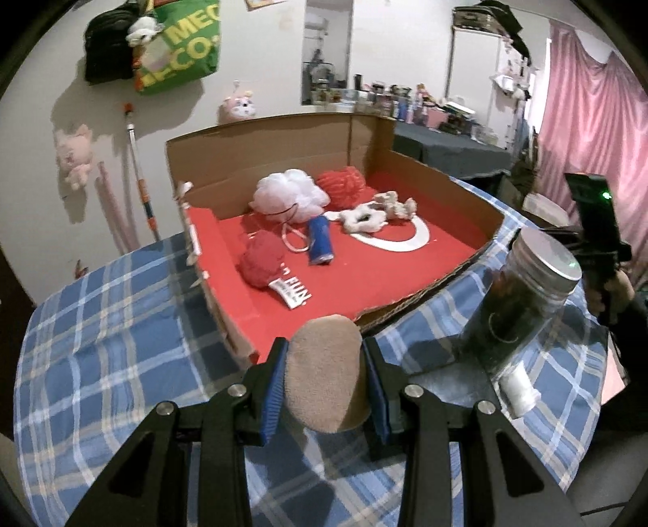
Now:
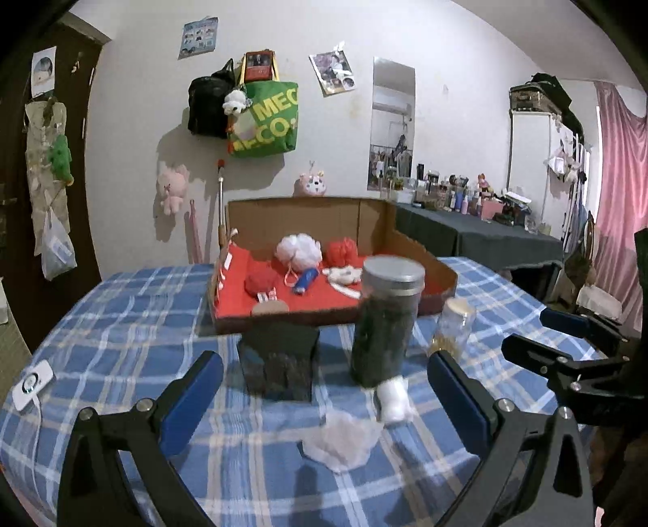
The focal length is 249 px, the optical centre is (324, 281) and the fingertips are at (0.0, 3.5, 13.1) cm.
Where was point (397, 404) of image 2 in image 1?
[526, 393]
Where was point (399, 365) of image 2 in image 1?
[524, 352]
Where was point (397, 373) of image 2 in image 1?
[519, 359]
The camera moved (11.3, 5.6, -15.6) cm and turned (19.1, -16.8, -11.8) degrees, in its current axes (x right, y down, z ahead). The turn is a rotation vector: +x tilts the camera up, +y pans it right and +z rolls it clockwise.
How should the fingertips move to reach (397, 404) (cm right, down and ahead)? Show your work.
In image 1: (526, 393)
Lens distortion: too large to triangulate
Depth ≈ 20.3 cm
Right of the camera ≈ 6.8 cm
Down from the camera ≈ 11.4 cm
From the fingertips = (right, down, depth) - fingertips = (6.8, 11.4, 20.3) - (0.0, 3.5, 13.1) = (6.8, 7.9, 7.2) cm
Is that point where the fingertips would close? no
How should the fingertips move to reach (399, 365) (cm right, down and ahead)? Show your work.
In image 1: (524, 352)
Lens distortion: too large to triangulate
Depth ≈ 23.7 cm
Right of the camera ≈ 7.6 cm
Down from the camera ≈ 8.6 cm
From the fingertips = (right, down, depth) - fingertips = (7.6, 8.6, 23.7) - (0.0, 3.5, 13.1) = (7.6, 5.1, 10.6) cm
Is that point where the fingertips would close? no
